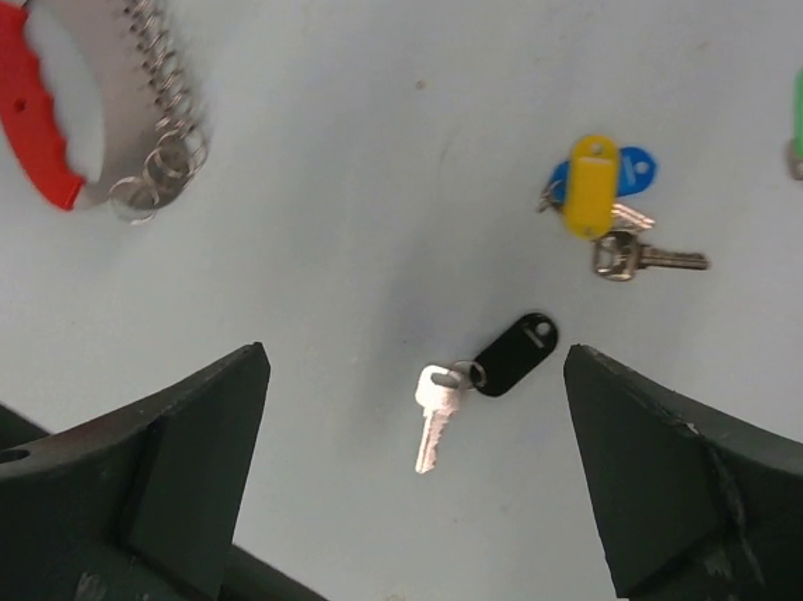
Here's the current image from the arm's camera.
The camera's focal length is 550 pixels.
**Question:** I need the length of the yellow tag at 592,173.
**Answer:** 4.9 centimetres

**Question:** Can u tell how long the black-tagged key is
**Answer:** 4.8 centimetres

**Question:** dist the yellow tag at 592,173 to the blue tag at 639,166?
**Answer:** 2.4 centimetres

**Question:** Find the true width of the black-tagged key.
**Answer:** 2.2 centimetres

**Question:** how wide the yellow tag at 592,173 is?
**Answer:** 2.1 centimetres

